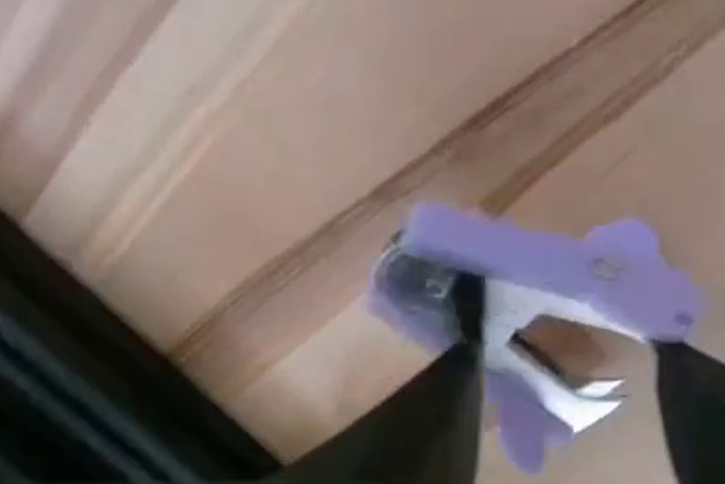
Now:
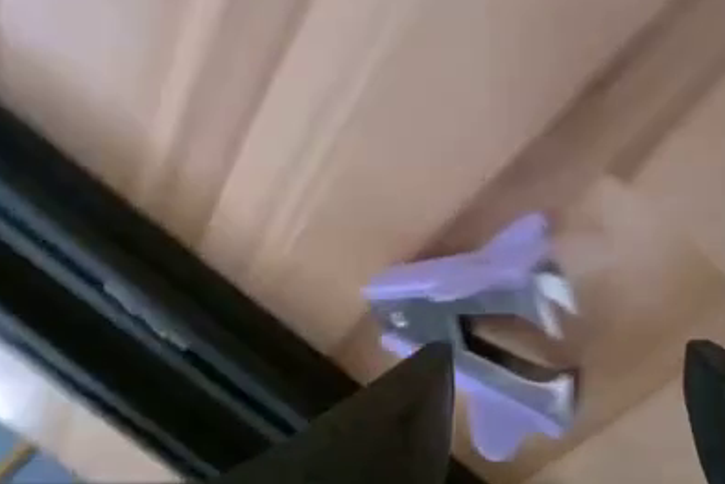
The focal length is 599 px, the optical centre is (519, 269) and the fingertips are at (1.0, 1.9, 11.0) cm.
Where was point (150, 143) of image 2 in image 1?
out of view
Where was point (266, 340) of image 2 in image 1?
[90, 328]
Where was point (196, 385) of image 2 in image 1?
out of view
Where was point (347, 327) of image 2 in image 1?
[191, 325]
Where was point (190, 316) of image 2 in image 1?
out of view
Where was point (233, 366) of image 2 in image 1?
[43, 352]
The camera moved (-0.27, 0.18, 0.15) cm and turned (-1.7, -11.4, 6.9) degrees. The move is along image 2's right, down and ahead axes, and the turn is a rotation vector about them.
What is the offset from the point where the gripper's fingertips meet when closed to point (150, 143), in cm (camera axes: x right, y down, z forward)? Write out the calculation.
Match in image 1: out of view, so can't triangulate
Estimated depth ≈ 15.0 cm
Right of the camera ≈ -9.4 cm
Down from the camera ≈ -3.2 cm
Offset = (right, down, depth) - fingertips = (-9.4, -3.2, 15.0) - (1.0, 1.9, 11.0) = (-10.4, -5.1, 4.0) cm
Between the fingers? no
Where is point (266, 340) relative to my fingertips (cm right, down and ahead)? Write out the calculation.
Match in image 1: (90, 328)
Lens distortion: small
Corrected for the turn = (90, 328) rotated by (1.7, 11.4, -6.9) degrees = (258, 343)
Parallax in x = 258 - 266 = -8 px, too small to triangulate
Estimated depth ≈ 16.7 cm
Right of the camera = (x - centre x) · depth / focal length = (266 - 519) · 16.7 / 599 = -7.1 cm
Down from the camera = (y - centre y) · depth / focal length = (340 - 269) · 16.7 / 599 = 2.0 cm
Offset = (right, down, depth) - fingertips = (-7.1, 2.0, 16.7) - (1.0, 1.9, 11.0) = (-8.1, 0.1, 5.7) cm
Between the fingers? no
